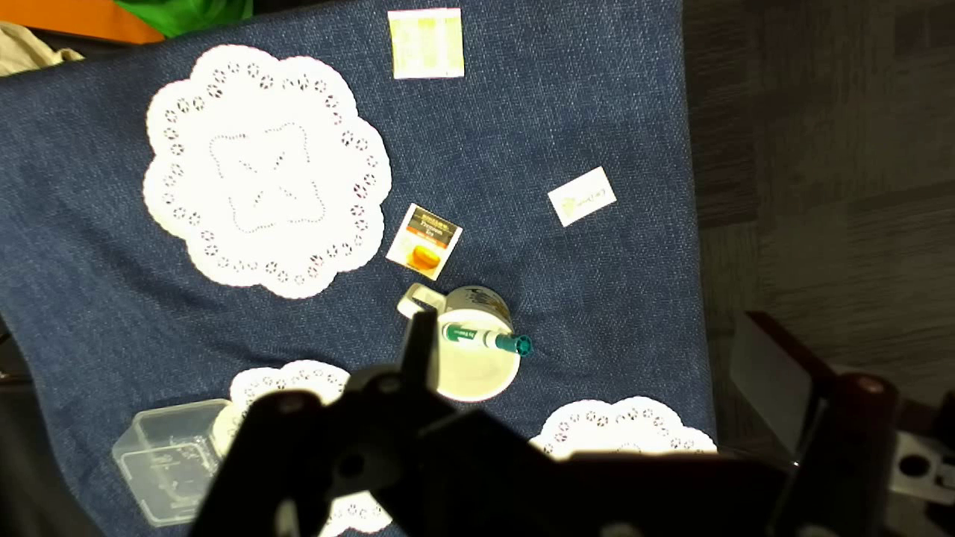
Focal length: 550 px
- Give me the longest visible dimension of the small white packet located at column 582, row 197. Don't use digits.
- two inches
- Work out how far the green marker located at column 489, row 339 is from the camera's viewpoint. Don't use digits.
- twenty inches
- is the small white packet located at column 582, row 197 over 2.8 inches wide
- nope
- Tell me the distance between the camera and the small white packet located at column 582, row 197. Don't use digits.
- twenty-two inches
